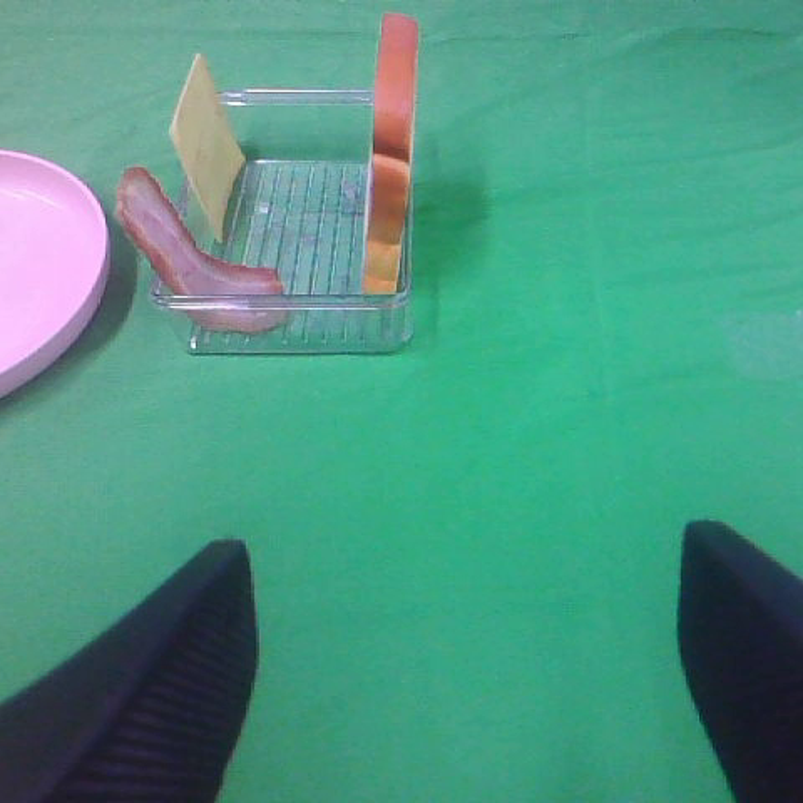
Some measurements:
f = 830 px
Operator: Within 2 inches, is the end effector aimed at the slice seen at 392,151? Answer yes or no.
Robot: yes
Operator: How far away along the pointing direction is the slice seen at 392,151 from the gripper fingertips, in inches? Tell me briefly.
Robot: Approximately 12.6 inches.
